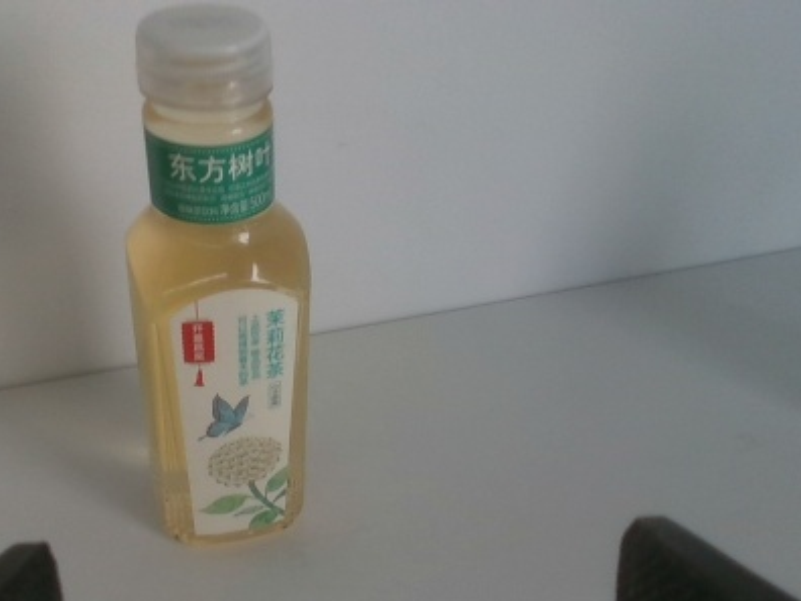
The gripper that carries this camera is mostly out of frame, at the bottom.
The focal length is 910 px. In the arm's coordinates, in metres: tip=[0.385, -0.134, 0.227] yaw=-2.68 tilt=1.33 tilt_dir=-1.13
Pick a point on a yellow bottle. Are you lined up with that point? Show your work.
Yellow bottle: at (221, 302)
Where the gripper would land if lowered straight down: below the image
Error right in the image ≈ -0.030 m
Error up in the image ≈ 0.169 m
Image right, in the arm's axes = (cos(yaw), sin(yaw)) = (cos(-2.68), sin(-2.68)) = (-0.895, -0.445)
Image up, in the arm's axes = (-sin(yaw), cos(yaw)) = (0.445, -0.895)
Move = error right × image right + error up × image up = -0.030 × (-0.895, -0.445) + 0.169 × (0.445, -0.895) = (0.102, -0.138) m
New position = tip + move = (0.385, -0.134) + (0.102, -0.138) = (0.487, -0.272) m
Length of the move = √(0.102² + (-0.138)²) = 0.172 m
Lined up (within 0.02 m)? 0.172 ≥ 0.02, so no
